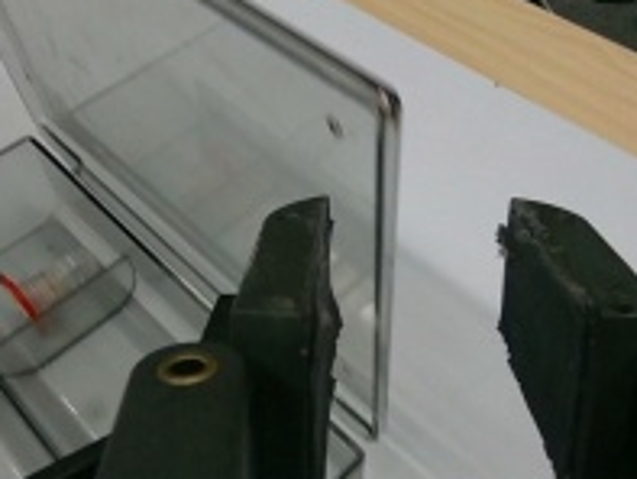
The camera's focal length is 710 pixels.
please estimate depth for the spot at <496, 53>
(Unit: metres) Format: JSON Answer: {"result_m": 0.396}
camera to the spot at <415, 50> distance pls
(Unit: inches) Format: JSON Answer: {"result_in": 14.5}
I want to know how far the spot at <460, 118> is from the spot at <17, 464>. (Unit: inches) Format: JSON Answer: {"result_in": 9.2}
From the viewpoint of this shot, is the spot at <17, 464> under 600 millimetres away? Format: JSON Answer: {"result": true}
